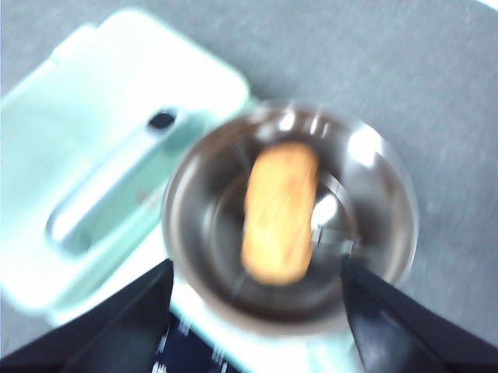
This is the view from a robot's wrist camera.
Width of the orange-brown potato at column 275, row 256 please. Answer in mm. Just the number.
43
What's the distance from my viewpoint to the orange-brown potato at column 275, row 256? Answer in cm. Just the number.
22.0
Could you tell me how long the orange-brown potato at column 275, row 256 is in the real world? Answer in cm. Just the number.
9.6
